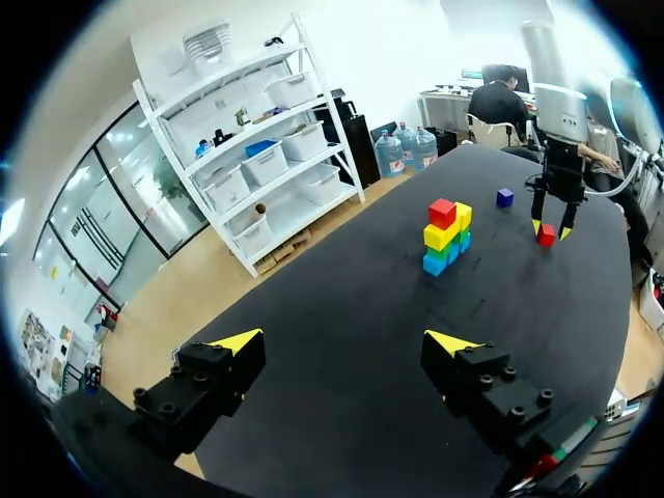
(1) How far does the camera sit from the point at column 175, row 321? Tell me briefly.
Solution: Estimated at 1510 mm.
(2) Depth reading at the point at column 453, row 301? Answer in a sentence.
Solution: It's roughly 299 mm from the lens.
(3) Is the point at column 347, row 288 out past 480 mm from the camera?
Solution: No
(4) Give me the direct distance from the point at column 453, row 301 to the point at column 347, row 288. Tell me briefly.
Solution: Around 183 mm.
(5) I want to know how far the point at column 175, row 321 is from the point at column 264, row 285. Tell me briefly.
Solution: 1807 mm
